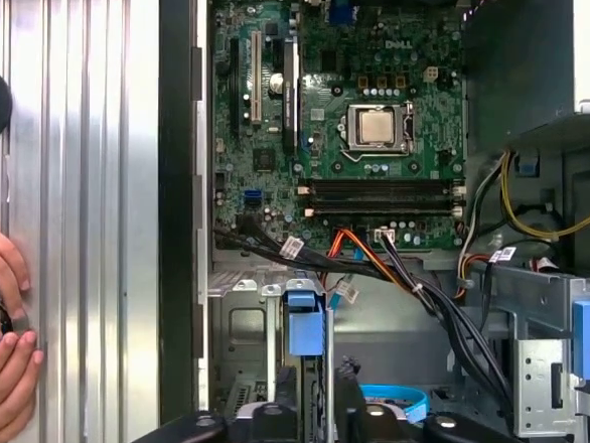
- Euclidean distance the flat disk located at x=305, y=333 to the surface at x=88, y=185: 0.286m
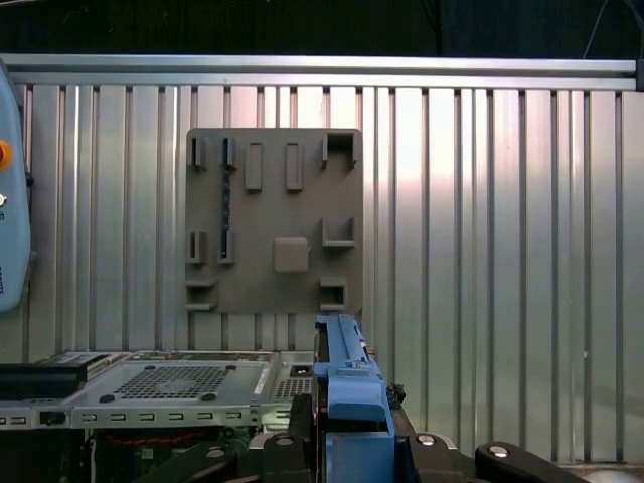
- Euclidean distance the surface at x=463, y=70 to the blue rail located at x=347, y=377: 0.461m
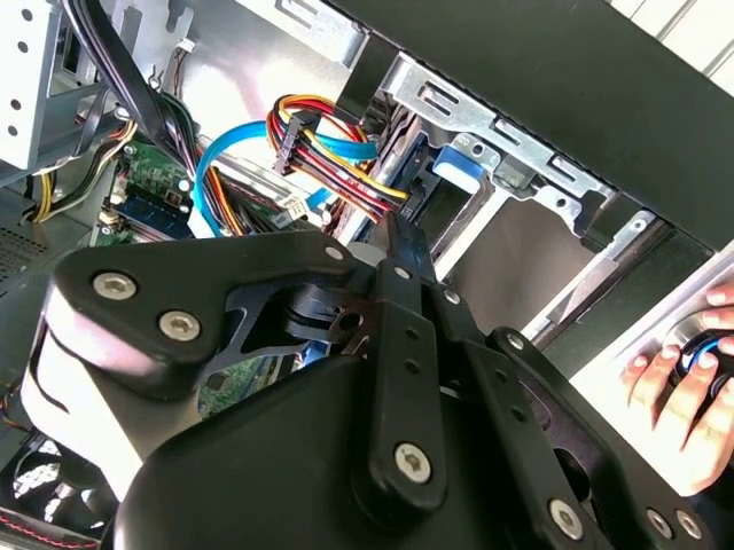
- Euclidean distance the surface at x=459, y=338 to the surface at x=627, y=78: 0.086m
